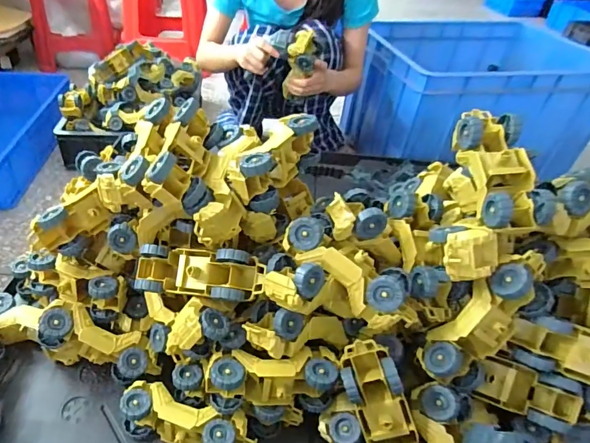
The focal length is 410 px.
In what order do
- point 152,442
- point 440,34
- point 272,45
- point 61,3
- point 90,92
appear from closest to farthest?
point 152,442 < point 272,45 < point 90,92 < point 440,34 < point 61,3

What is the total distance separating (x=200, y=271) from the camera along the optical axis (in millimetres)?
501

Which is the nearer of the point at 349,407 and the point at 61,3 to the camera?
the point at 349,407

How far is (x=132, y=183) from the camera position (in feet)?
1.60

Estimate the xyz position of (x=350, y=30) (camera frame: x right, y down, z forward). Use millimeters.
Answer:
(122, -452, 1088)

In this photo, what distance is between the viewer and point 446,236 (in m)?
0.49

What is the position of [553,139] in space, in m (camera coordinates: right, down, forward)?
(0.652, -0.201, 1.215)

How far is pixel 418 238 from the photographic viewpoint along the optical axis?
54.6 centimetres

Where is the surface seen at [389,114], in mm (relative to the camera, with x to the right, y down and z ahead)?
(245, -281, 1213)

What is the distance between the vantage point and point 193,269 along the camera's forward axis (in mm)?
493

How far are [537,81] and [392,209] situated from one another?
0.72m

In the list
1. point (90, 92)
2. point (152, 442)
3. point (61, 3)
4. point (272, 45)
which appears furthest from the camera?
point (61, 3)

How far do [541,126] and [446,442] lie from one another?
0.97 metres

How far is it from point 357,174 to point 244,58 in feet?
1.19

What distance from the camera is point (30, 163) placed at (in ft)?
3.64

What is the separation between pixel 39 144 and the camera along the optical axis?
1.15m

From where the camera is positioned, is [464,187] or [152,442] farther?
[464,187]

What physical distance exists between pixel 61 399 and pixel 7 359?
116 mm

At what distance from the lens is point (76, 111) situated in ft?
3.70

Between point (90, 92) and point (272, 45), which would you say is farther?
point (90, 92)

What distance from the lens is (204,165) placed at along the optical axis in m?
0.52

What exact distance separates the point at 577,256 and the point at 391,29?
3.416ft

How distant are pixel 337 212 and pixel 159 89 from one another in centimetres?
91.2
